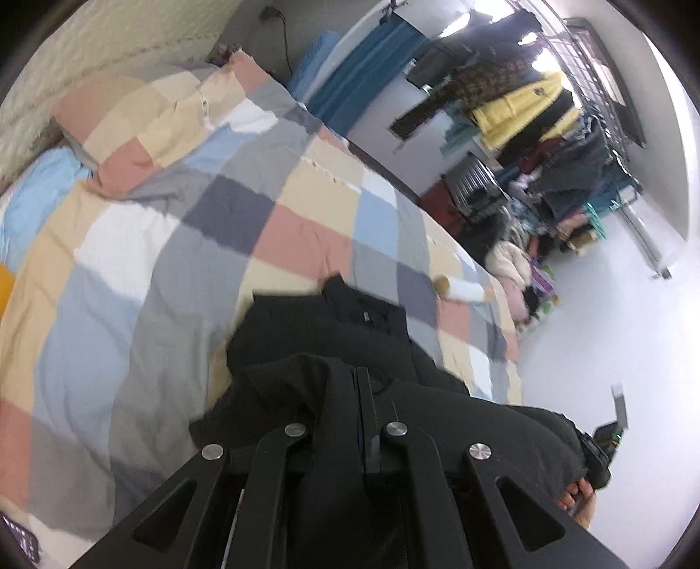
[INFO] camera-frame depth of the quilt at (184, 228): 0.433 m
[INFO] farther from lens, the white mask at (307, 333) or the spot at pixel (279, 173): white mask not found
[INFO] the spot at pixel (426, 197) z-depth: 2.432 m
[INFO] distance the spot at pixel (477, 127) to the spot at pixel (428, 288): 1.439 m
